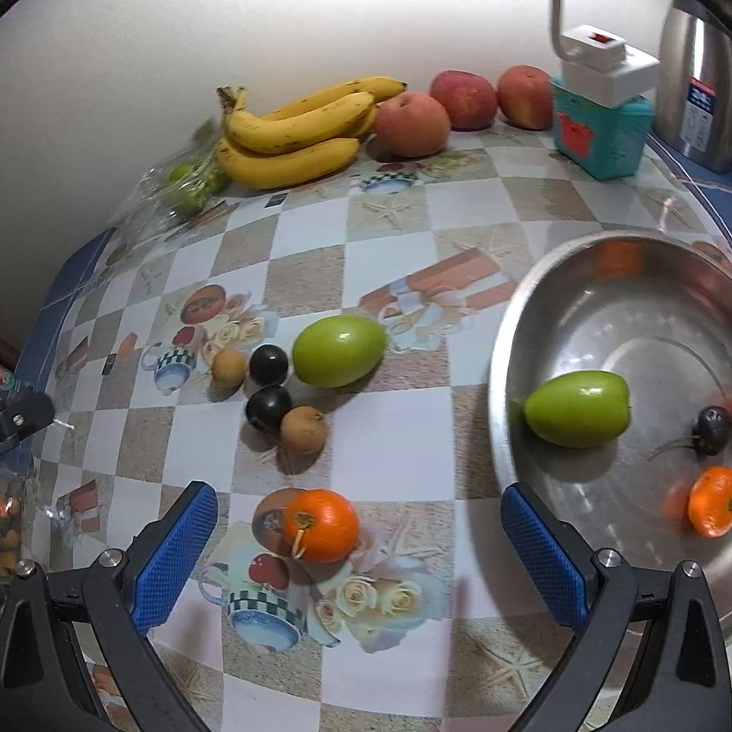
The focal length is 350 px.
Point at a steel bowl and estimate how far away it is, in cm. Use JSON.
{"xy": [638, 306], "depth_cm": 16.2}
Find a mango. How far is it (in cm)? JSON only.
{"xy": [578, 407], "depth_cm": 13.0}
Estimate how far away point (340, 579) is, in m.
0.16
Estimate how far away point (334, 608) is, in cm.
15.5
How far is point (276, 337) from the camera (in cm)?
23.5
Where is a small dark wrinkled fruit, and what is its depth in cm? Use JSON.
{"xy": [268, 405], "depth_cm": 18.9}
